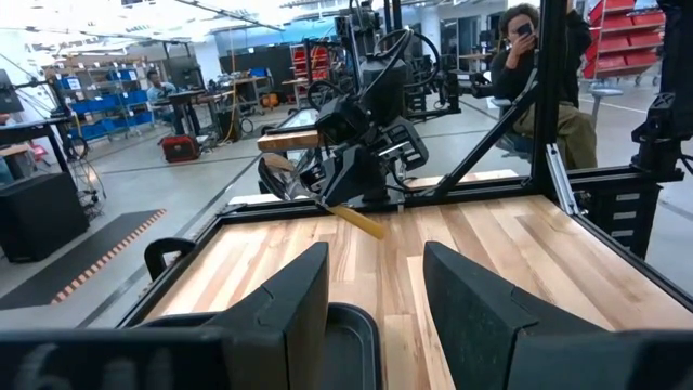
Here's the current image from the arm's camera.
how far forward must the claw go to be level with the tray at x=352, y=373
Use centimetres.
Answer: 20.6 centimetres along the approach axis.
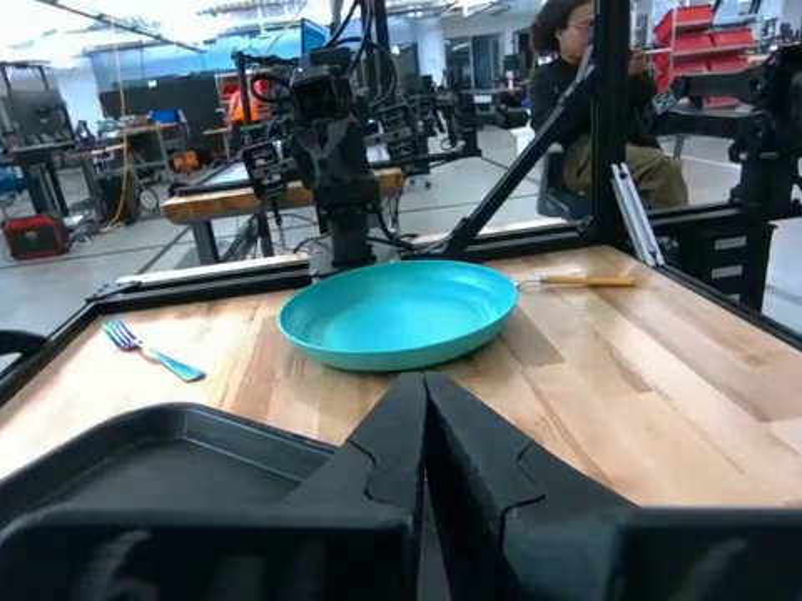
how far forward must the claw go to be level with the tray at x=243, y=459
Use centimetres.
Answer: 24.4 centimetres along the approach axis.
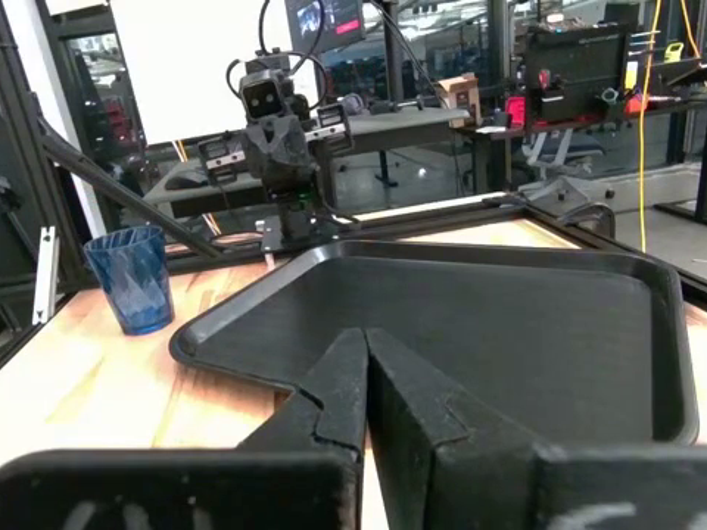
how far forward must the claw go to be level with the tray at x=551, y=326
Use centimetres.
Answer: 31.5 centimetres along the approach axis.
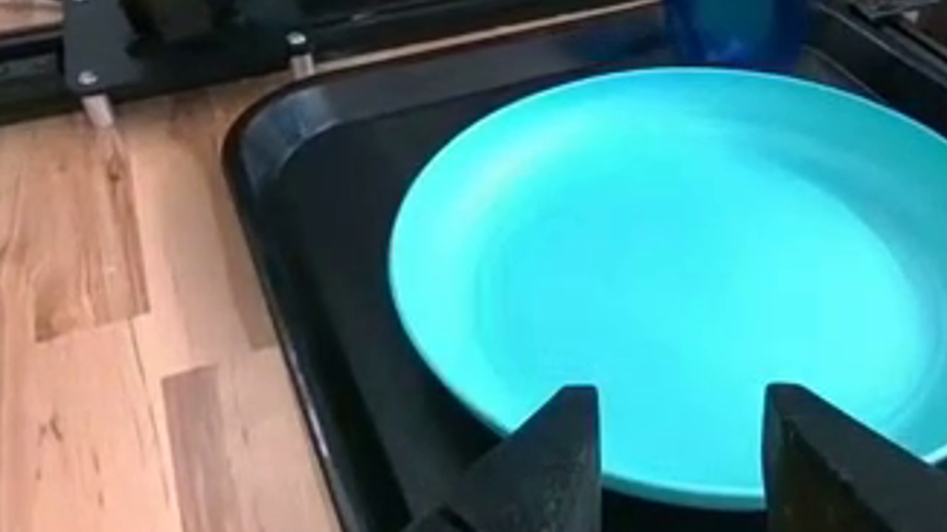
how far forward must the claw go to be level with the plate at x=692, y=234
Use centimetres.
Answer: 30.2 centimetres along the approach axis.
